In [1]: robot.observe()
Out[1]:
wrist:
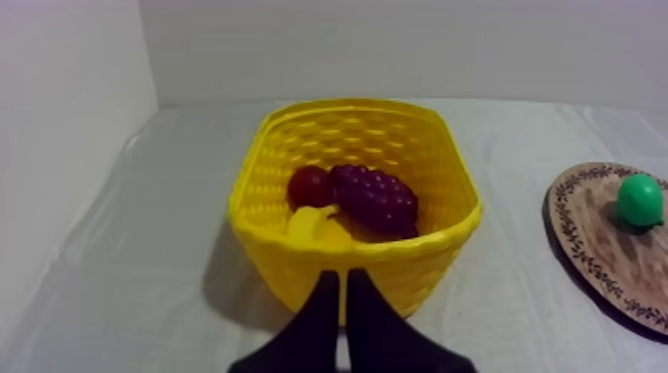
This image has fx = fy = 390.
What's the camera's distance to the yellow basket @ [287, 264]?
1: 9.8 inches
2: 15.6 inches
1
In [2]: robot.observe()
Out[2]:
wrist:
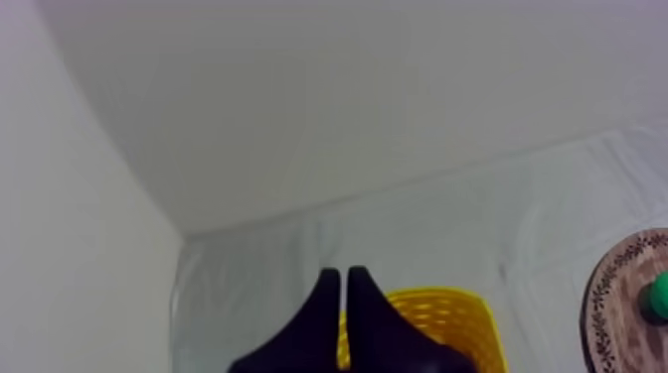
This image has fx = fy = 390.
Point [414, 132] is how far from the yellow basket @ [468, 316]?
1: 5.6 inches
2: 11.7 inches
2
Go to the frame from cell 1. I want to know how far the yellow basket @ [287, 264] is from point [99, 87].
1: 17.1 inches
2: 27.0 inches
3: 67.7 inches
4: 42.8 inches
1
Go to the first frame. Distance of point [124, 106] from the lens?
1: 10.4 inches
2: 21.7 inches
2
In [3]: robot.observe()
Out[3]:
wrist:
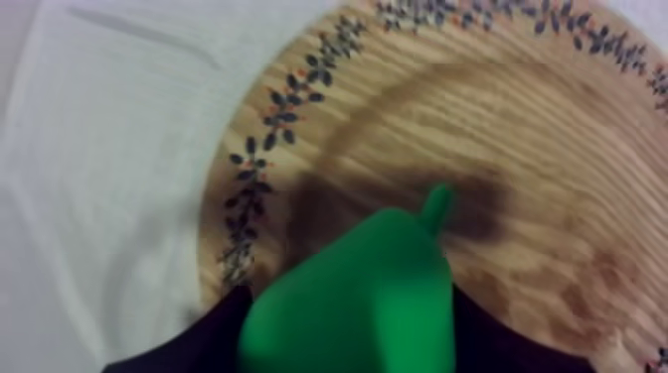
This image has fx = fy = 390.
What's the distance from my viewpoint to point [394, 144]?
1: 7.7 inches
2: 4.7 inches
1
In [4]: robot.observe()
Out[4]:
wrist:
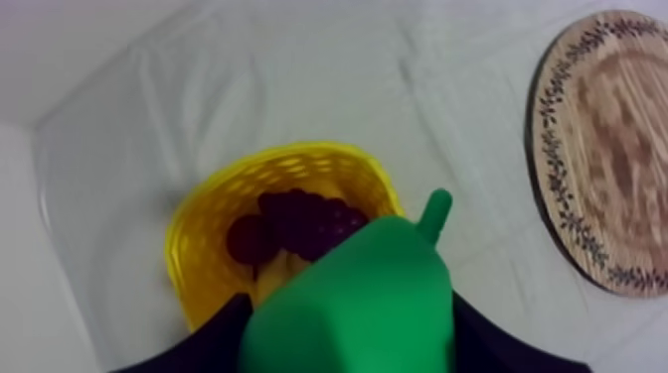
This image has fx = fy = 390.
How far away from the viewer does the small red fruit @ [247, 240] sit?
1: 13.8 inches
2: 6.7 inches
1
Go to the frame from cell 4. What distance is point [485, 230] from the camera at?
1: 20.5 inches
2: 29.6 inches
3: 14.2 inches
3
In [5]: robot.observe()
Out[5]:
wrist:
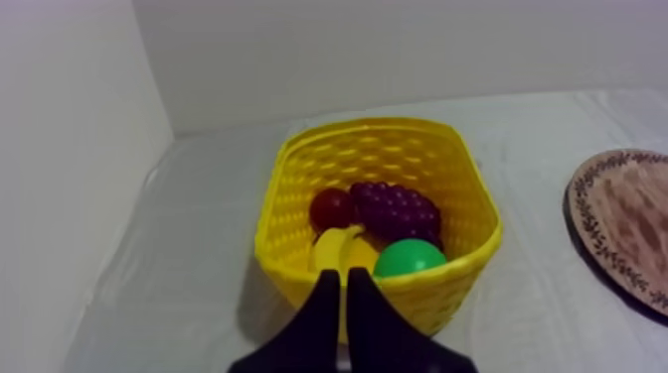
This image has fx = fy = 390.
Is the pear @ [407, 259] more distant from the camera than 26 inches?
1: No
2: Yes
1
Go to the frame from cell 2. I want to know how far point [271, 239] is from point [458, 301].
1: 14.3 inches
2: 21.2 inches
1
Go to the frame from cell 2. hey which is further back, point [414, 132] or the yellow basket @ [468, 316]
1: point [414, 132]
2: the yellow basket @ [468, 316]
1
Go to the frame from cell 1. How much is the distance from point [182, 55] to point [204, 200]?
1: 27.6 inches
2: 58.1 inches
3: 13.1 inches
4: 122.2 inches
3
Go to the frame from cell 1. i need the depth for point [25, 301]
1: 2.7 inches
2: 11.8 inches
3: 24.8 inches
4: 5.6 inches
2
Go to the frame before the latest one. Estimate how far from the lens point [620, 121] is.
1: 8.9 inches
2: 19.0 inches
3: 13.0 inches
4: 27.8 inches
3
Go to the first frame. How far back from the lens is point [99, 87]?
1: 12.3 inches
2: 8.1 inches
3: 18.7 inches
3
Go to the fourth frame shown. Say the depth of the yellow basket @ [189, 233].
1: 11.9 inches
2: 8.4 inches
1
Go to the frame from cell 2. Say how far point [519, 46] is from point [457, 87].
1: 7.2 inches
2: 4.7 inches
2
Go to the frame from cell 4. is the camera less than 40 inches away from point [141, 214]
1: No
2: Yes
2
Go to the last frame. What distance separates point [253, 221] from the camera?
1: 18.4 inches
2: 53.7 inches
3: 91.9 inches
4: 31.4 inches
1
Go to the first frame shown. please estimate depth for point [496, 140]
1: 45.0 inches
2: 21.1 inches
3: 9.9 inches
2
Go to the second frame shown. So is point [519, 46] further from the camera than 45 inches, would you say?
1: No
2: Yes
1
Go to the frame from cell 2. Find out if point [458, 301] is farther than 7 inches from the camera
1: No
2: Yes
2
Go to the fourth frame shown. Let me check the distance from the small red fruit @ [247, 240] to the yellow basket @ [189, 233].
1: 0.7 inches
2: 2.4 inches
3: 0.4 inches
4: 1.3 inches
2
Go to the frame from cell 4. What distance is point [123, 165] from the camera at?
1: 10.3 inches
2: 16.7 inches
2
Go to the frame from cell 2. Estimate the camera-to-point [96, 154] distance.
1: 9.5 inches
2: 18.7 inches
2
